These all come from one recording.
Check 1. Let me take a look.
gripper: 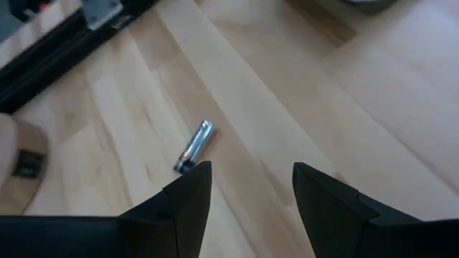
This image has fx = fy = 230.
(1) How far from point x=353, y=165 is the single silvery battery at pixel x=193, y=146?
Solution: around 12.2 cm
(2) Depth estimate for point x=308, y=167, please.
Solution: around 9.9 cm
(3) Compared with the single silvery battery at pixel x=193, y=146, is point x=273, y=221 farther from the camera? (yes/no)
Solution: no
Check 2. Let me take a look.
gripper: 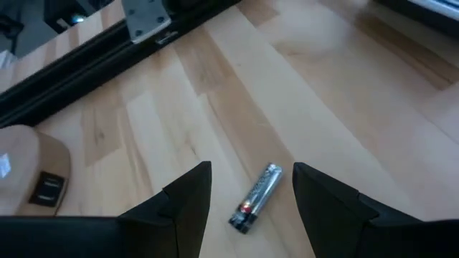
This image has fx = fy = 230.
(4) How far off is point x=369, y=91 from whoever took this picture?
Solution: around 17.5 cm
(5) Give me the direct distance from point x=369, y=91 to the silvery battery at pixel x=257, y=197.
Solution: around 11.7 cm
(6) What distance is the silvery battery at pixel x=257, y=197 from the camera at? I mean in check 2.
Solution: around 15.5 cm
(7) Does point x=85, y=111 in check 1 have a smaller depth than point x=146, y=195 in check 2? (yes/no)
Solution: no
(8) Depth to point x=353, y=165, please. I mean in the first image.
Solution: around 15.9 cm
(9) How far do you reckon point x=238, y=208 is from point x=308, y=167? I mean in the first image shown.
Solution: around 8.9 cm
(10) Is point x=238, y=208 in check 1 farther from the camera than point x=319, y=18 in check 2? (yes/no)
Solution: no
